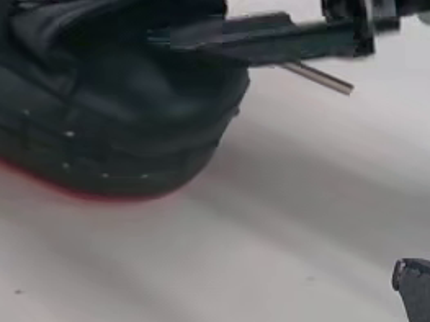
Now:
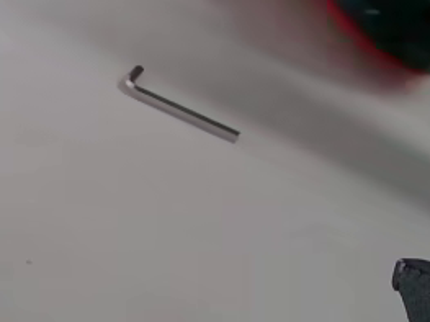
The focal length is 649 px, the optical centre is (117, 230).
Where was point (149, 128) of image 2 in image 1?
[273, 85]
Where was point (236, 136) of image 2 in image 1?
[351, 91]
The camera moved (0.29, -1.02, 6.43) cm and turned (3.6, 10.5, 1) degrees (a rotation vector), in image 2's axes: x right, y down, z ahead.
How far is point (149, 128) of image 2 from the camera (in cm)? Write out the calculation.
In image 1: (273, 85)
Lens distortion: small
Without the rotation = (273, 85) rotated by (-3.6, -10.5, -1) degrees = (148, 129)
Shift in x = 148 − 149 = -1 px, too small to triangulate
Depth by eye ≈ 30.6 cm
